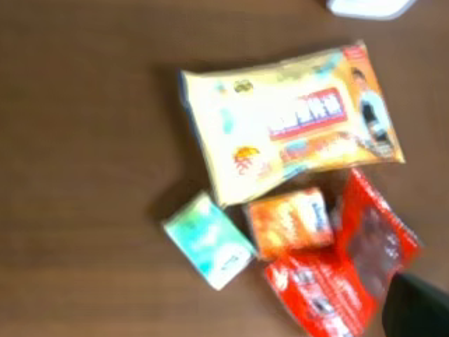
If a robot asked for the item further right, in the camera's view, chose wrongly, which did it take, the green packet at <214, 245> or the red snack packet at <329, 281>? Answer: the green packet
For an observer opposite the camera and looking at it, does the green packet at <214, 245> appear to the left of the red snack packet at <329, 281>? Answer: no
